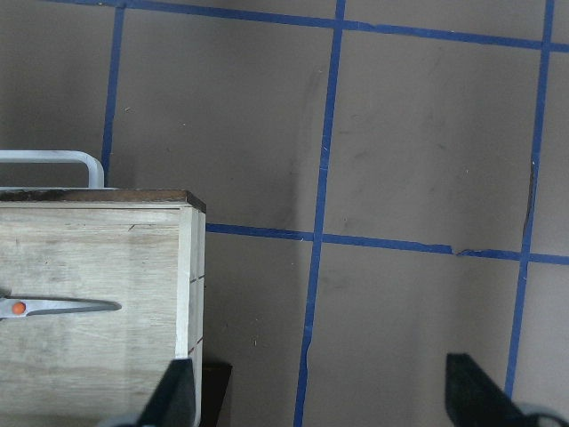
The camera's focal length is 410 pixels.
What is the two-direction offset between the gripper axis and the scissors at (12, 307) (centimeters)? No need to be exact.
left: 24cm, then down: 4cm

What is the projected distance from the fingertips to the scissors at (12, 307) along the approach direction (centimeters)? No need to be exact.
17cm

